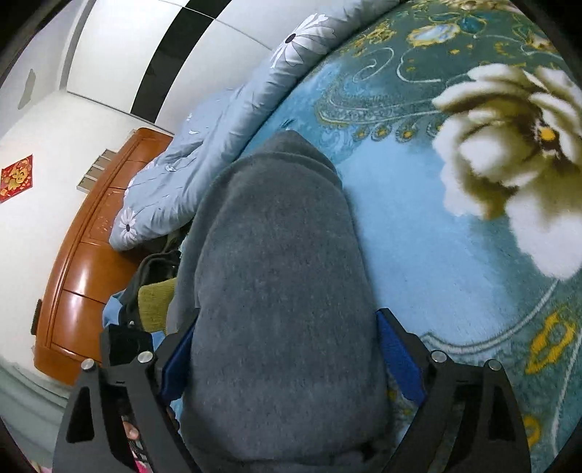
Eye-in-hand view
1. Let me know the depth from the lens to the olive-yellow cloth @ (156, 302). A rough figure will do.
465 millimeters
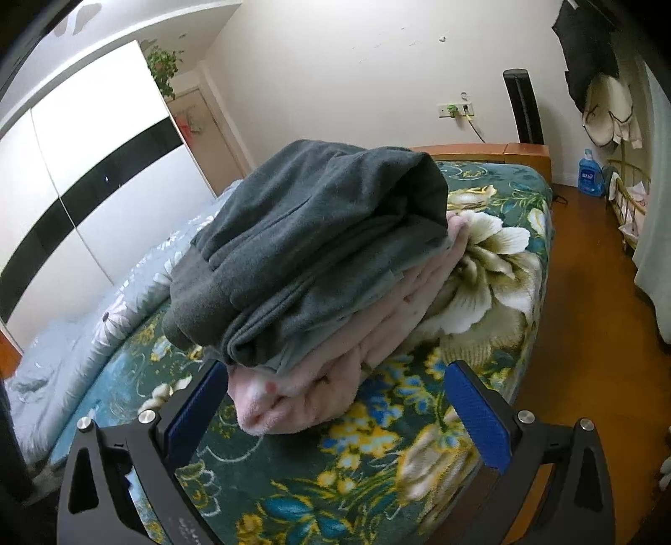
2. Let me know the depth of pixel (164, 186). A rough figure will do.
1443 millimeters
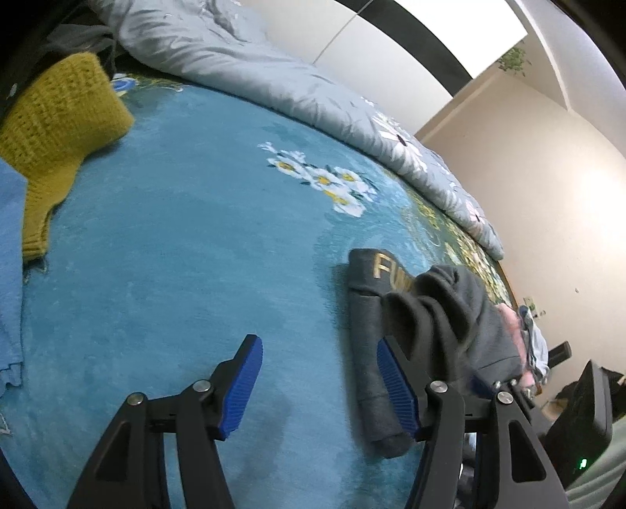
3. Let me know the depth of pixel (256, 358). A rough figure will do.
104 millimeters
